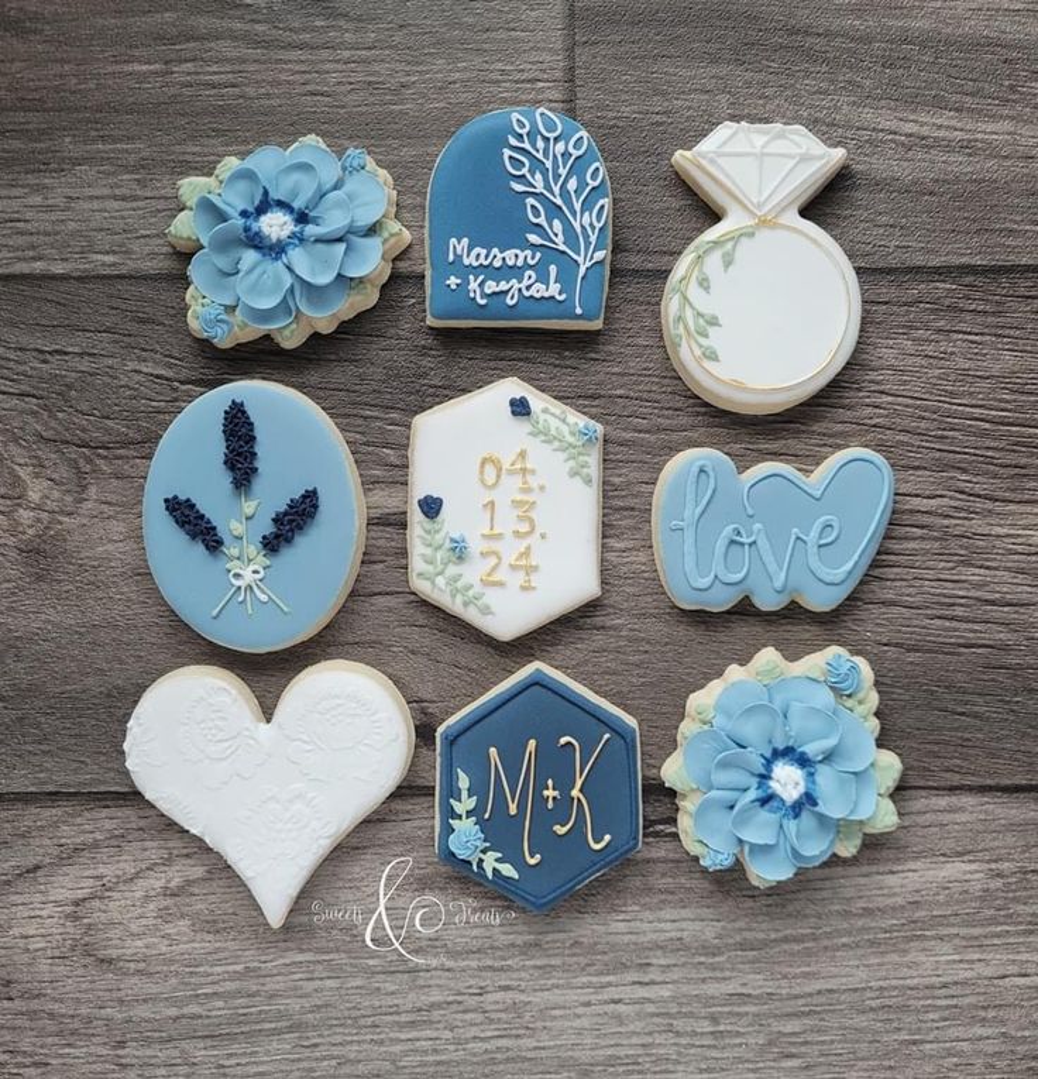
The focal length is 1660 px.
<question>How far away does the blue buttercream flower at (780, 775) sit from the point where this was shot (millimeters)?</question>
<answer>The camera is 535 mm from the blue buttercream flower at (780, 775).</answer>
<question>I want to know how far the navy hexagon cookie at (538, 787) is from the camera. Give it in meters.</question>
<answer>The depth is 0.545 m.</answer>
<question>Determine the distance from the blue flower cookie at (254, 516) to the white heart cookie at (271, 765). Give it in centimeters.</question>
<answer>About 8.2 cm apart.</answer>
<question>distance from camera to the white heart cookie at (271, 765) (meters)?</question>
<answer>Looks like 0.545 m.</answer>
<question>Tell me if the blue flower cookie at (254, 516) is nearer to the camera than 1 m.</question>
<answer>Yes</answer>
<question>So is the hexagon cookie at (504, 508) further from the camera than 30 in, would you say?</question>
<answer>No</answer>
